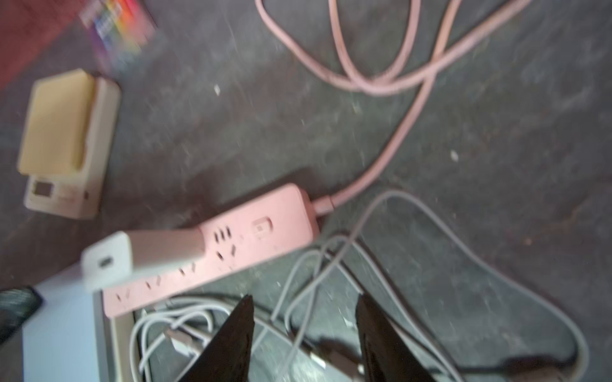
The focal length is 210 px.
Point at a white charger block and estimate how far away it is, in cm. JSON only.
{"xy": [132, 255], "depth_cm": 12.9}
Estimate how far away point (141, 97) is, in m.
0.281
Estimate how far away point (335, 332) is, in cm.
16.5
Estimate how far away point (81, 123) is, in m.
0.264
